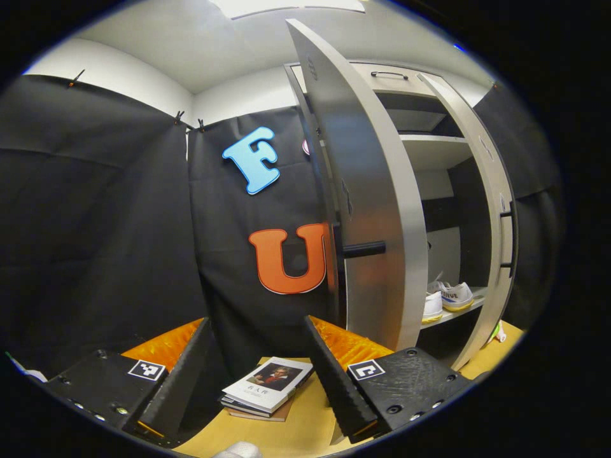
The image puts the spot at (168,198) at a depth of 0.661 m.
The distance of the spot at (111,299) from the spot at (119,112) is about 0.796 m.
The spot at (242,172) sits 0.827 m from the camera.
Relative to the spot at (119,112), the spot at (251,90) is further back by 0.839 m.
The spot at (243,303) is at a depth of 0.766 m.
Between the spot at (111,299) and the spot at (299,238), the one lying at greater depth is the spot at (299,238).
